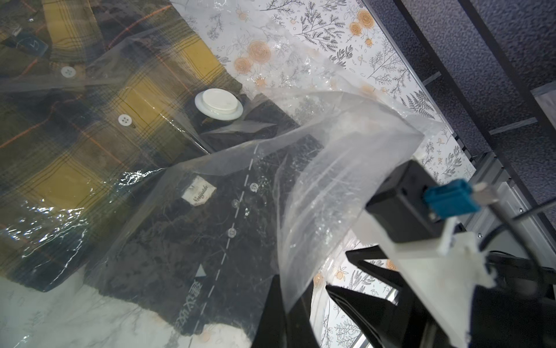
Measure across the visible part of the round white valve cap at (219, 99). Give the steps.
Physical size: about 4.0 cm
Opposite edges: (216, 119), (221, 89)
Size in the image = sqrt((221 - 216)^2 + (119 - 89)^2) = 30 px
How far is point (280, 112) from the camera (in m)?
0.319
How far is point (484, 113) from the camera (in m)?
0.433
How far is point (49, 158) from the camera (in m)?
0.188
